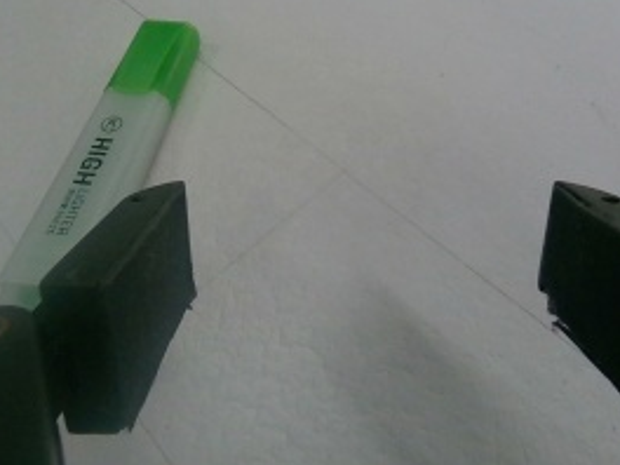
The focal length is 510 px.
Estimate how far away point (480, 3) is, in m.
0.226
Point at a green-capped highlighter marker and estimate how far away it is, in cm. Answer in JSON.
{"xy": [109, 163], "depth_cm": 15.7}
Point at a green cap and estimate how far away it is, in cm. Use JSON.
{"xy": [160, 55], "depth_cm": 18.6}
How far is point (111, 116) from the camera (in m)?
0.169
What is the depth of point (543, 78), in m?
0.198
